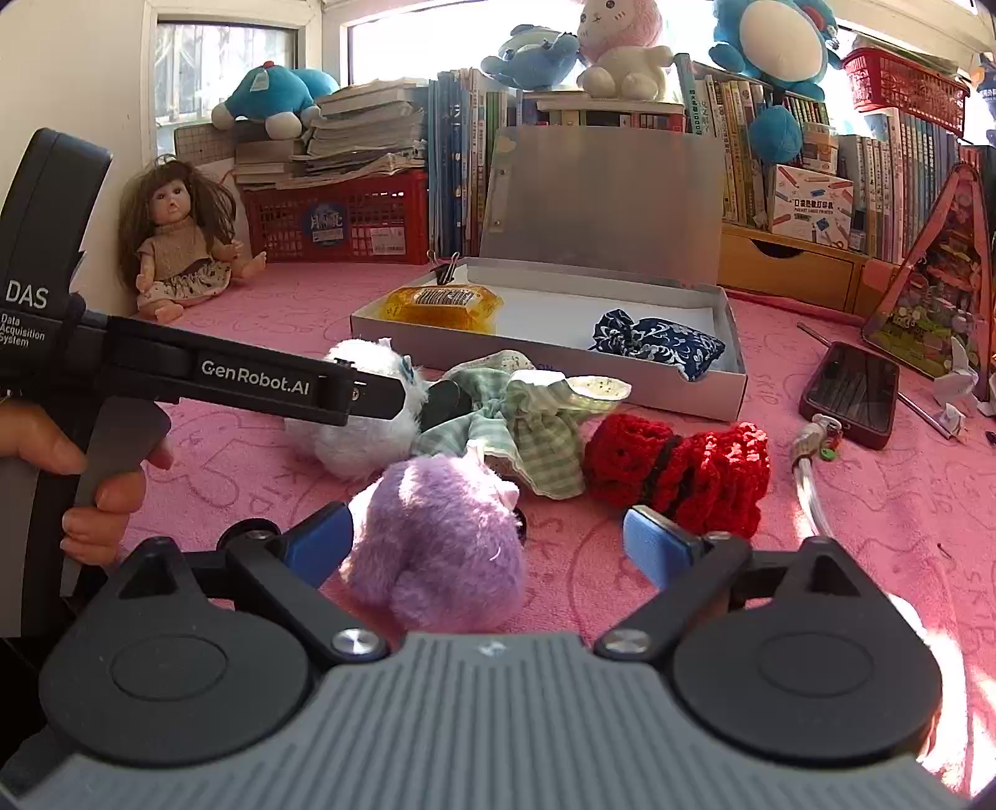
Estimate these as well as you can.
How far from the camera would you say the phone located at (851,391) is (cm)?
About 29.0 centimeters

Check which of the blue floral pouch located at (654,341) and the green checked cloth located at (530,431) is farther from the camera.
The blue floral pouch

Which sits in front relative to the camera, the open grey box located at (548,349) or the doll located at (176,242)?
The open grey box

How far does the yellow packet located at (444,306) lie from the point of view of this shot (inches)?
About 13.5 inches

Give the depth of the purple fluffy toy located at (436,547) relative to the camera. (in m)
About 0.130 meters

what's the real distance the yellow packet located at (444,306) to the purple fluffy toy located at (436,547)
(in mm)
About 240 millimeters

